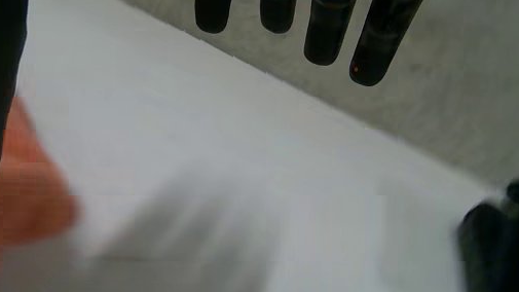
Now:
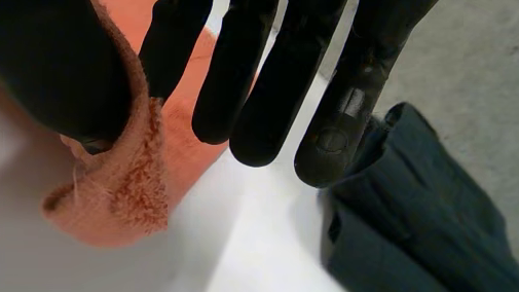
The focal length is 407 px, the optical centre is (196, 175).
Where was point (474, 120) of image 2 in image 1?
out of view
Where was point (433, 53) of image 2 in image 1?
[518, 91]
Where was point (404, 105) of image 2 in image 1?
out of view
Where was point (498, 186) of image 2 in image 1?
out of view
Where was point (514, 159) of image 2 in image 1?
out of view
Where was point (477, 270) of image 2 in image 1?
out of view
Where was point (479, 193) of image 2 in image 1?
out of view
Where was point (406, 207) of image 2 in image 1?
out of view
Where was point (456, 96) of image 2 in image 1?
out of view
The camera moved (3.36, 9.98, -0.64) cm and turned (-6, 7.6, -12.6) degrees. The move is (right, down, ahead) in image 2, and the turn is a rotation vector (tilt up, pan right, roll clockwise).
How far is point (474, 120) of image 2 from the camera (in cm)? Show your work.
In image 1: out of view, so can't triangulate
Depth by eye ≈ 63.4 cm
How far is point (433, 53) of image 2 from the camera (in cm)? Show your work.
In image 1: (518, 91)
Lens distortion: small
Corrected for the turn = (518, 91) rotated by (6, -7.6, 12.6) degrees = (457, 118)
Parallax in y = 118 - 53 = 65 px
Pixels from centre = 118 - 175 = -57 px
Depth = (focal length · move down - pixels from centre · move ahead) / parallax = (407 · 9.98 - (-57) · (-0.64)) / 65 = (4061.86 - 36.48) / 65 = 4025.38 / 65 = 61.9 cm
